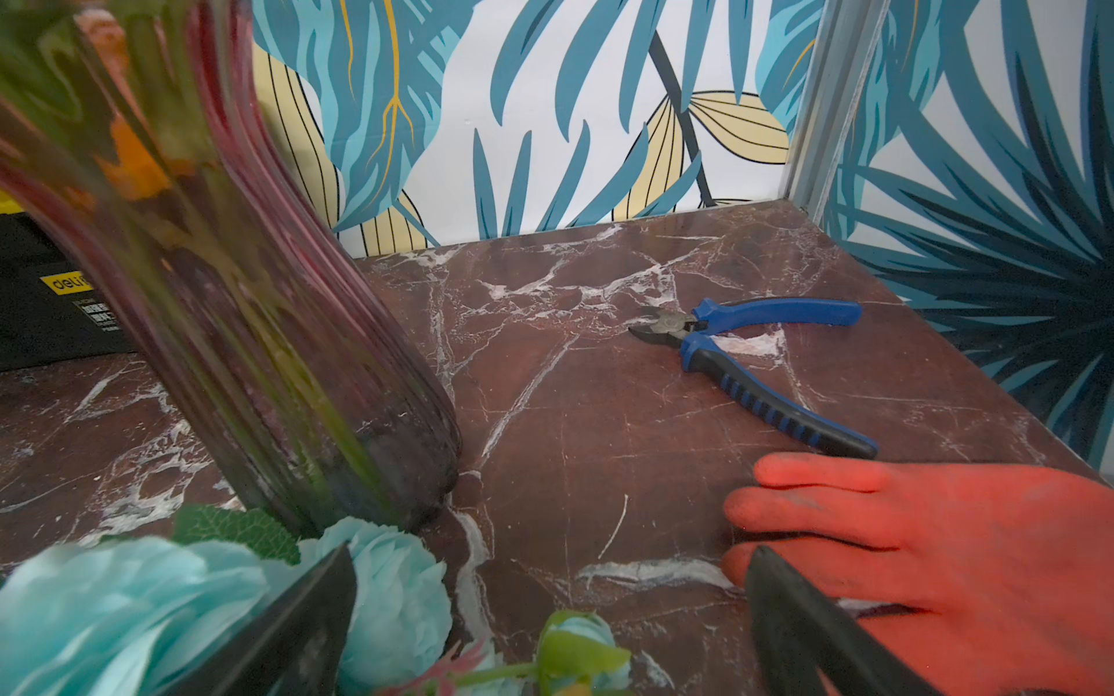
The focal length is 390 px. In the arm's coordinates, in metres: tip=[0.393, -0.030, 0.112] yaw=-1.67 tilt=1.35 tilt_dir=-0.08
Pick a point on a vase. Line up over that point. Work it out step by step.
Vase: at (141, 163)
Spot straight below the gripper: (577, 681)
Error right in the picture: about -0.095 m
Error up in the picture: about 0.061 m
Picture right, in the arm's axes = (cos(yaw), sin(yaw)) = (cos(-1.67), sin(-1.67)) = (-0.099, -0.995)
Picture up, in the arm's axes = (-sin(yaw), cos(yaw)) = (0.995, -0.099)
Move = error right * picture right + error up * picture up = -0.095 * (-0.099, -0.995) + 0.061 * (0.995, -0.099) = (0.070, 0.088) m
Target = tip + move = (0.393, -0.030) + (0.070, 0.088) = (0.463, 0.058) m
Length of the move = sqrt(0.070^2 + 0.088^2) = 0.112 m
Already lined up (within 0.02 m)? 0.112 >= 0.02, so no
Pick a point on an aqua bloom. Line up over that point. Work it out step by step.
Aqua bloom: at (400, 627)
Spot straight below the gripper: (577, 681)
Error right in the picture: about -0.058 m
Error up in the picture: about 0.004 m
Picture right, in the arm's axes = (cos(yaw), sin(yaw)) = (cos(-1.67), sin(-1.67)) = (-0.099, -0.995)
Picture up, in the arm's axes = (-sin(yaw), cos(yaw)) = (0.995, -0.099)
Move = error right * picture right + error up * picture up = -0.058 * (-0.099, -0.995) + 0.004 * (0.995, -0.099) = (0.010, 0.057) m
Target = tip + move = (0.393, -0.030) + (0.010, 0.057) = (0.403, 0.027) m
Length of the move = sqrt(0.010^2 + 0.057^2) = 0.058 m
Already lined up (within 0.02 m)? 0.058 >= 0.02, so no
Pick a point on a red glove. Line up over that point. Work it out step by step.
Red glove: at (984, 547)
Spot straight below the gripper: (577, 681)
Error right in the picture: about 0.171 m
Error up in the picture: about 0.034 m
Picture right, in the arm's axes = (cos(yaw), sin(yaw)) = (cos(-1.67), sin(-1.67)) = (-0.099, -0.995)
Picture up, in the arm's axes = (-sin(yaw), cos(yaw)) = (0.995, -0.099)
Move = error right * picture right + error up * picture up = 0.171 * (-0.099, -0.995) + 0.034 * (0.995, -0.099) = (0.017, -0.174) m
Target = tip + move = (0.393, -0.030) + (0.017, -0.174) = (0.410, -0.204) m
Length of the move = sqrt(0.017^2 + (-0.174)^2) = 0.175 m
Already lined up (within 0.02 m)? 0.175 >= 0.02, so no
